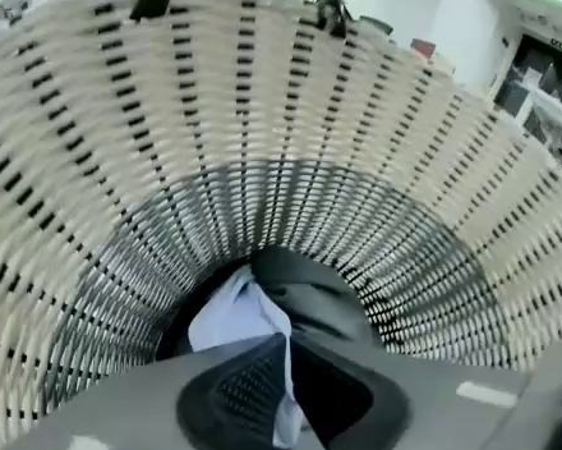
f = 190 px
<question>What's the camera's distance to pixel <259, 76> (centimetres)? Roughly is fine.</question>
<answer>The depth is 13 cm.</answer>
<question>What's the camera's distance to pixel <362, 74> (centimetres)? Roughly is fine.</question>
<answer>The depth is 14 cm.</answer>
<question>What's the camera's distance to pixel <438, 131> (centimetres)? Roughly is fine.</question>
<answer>The depth is 15 cm.</answer>
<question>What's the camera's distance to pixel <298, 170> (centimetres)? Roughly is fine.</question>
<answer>The depth is 20 cm.</answer>
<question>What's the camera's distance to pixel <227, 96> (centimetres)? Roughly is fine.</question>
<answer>The depth is 13 cm.</answer>
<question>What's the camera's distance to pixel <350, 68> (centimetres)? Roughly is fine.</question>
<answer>The depth is 13 cm.</answer>
